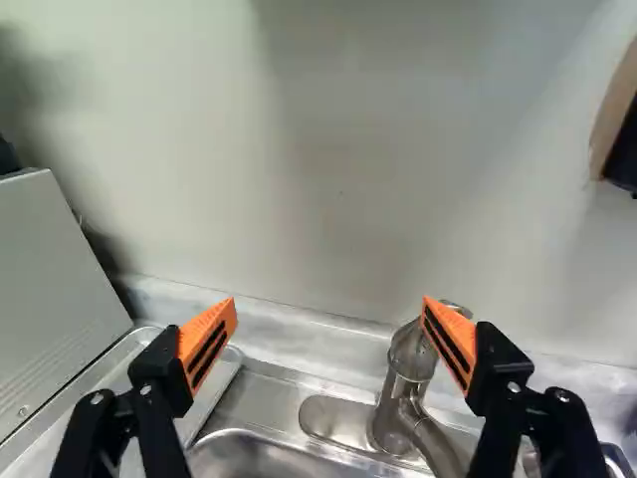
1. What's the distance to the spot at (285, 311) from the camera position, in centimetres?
40.3
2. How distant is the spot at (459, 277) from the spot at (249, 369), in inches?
14.3
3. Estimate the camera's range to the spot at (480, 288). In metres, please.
0.304
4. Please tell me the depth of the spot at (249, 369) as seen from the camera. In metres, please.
0.410
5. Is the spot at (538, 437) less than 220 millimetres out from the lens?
yes
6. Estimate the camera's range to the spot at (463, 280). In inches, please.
12.0
